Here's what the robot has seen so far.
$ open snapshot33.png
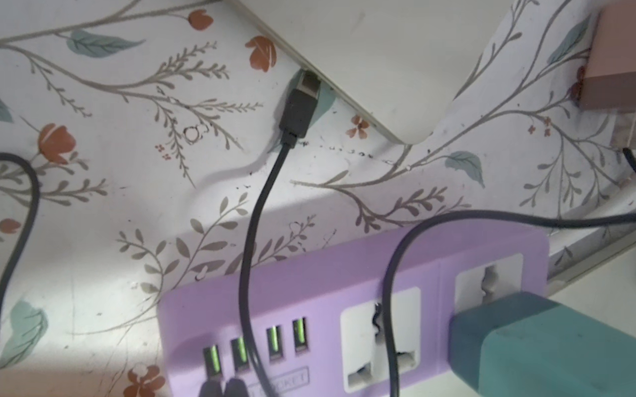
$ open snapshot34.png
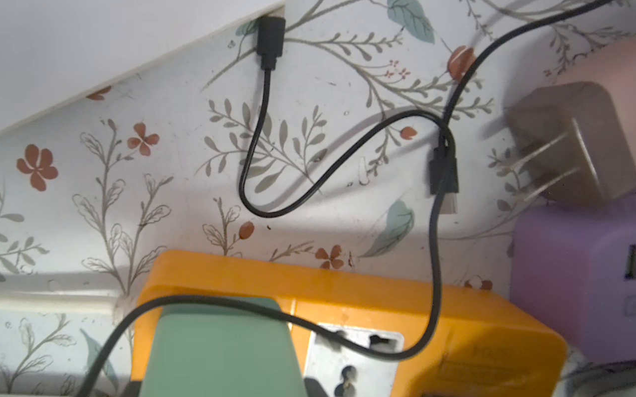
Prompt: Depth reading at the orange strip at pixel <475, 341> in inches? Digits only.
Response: 5.2

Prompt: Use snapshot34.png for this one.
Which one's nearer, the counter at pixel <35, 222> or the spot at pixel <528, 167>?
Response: counter at pixel <35, 222>

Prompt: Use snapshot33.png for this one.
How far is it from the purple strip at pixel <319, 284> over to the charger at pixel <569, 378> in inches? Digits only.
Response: 2.9

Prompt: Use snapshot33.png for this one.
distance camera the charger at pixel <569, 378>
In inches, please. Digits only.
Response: 4.7

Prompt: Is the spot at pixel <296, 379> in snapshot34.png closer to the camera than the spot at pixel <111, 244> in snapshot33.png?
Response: Yes

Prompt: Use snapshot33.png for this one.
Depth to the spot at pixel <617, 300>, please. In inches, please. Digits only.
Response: 9.2

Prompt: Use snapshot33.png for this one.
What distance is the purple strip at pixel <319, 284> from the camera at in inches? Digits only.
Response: 4.9

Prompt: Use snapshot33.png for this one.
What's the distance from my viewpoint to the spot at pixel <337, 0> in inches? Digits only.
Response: 4.5

